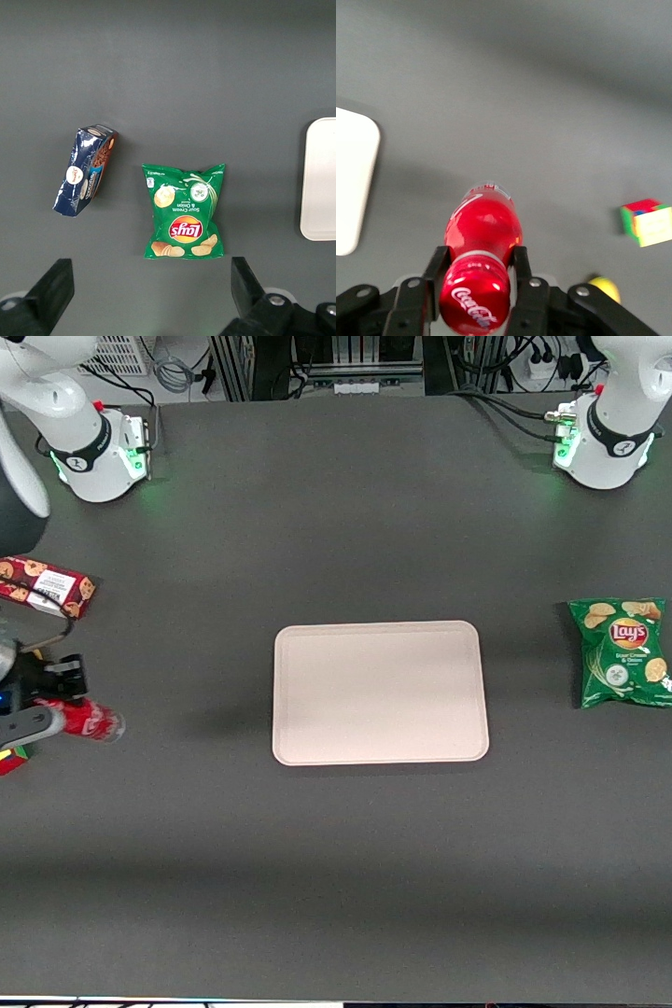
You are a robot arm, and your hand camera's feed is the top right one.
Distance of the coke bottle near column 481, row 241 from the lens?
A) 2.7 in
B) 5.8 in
B
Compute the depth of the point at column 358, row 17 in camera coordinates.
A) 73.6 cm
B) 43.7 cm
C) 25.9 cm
B
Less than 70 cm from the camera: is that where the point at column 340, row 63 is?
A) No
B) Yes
B
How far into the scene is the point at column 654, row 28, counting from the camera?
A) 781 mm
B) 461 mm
B
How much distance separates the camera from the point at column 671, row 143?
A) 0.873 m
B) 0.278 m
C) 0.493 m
C
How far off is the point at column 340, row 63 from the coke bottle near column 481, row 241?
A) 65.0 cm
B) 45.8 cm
B
